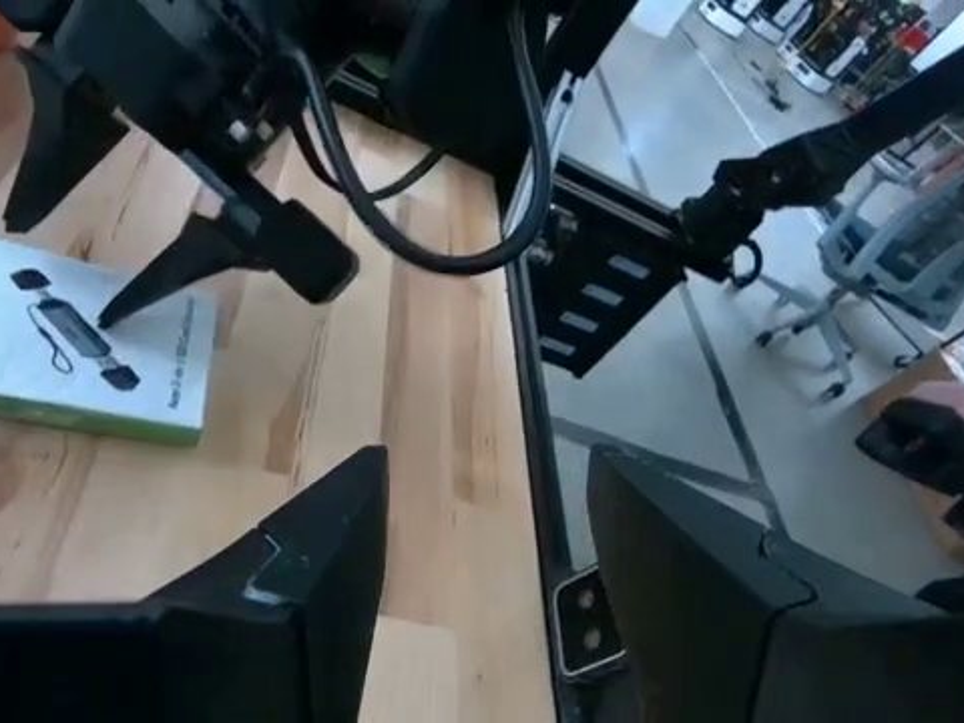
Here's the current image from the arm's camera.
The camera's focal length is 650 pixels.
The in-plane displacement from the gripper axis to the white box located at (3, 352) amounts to 7.6 inches left and 1.2 inches down.
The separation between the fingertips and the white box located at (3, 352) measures 9.9 inches.
